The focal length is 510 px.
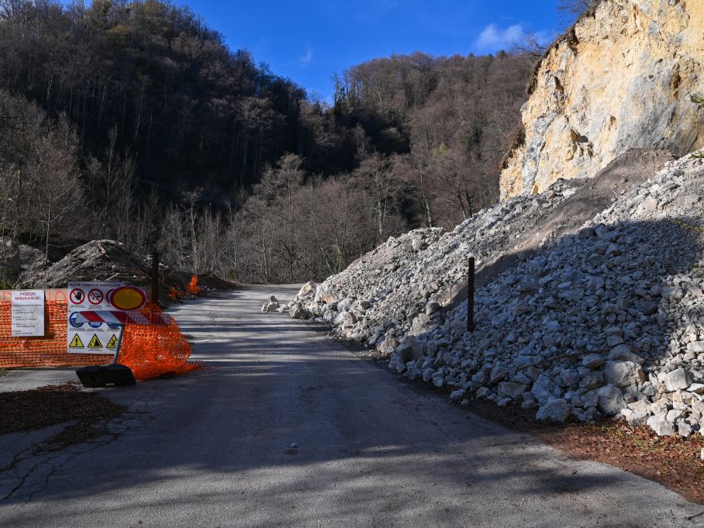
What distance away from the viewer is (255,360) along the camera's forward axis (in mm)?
9509

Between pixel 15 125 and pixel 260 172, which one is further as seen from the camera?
pixel 260 172

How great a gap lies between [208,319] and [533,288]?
10487 millimetres

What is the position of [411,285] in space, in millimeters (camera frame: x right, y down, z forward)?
(1611, 588, 13875)

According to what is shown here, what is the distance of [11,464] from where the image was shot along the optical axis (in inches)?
171

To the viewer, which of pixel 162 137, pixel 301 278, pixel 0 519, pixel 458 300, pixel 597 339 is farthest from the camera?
pixel 162 137

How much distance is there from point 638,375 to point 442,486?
10.0 ft

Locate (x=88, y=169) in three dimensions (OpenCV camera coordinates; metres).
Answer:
(-24.78, -8.91, 48.95)

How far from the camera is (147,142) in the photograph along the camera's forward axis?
6513 centimetres

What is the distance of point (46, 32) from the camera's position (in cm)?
6297

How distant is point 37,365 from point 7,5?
71.7m

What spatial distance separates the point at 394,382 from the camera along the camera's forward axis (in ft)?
25.9

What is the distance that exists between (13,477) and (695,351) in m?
6.84

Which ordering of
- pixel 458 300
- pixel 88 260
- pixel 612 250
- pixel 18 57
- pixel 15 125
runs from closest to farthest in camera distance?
pixel 612 250 → pixel 458 300 → pixel 88 260 → pixel 15 125 → pixel 18 57

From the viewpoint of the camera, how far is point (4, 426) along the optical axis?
533 centimetres

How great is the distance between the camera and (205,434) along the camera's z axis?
5244 millimetres

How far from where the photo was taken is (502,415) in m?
5.99

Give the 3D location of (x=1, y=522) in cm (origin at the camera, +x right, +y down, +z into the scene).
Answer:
(-228, 168, 339)

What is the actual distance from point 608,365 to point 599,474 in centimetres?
214

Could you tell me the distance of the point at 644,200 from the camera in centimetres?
1000

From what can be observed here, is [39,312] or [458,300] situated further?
[458,300]

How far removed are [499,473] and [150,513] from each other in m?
2.73

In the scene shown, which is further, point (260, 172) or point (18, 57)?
point (260, 172)
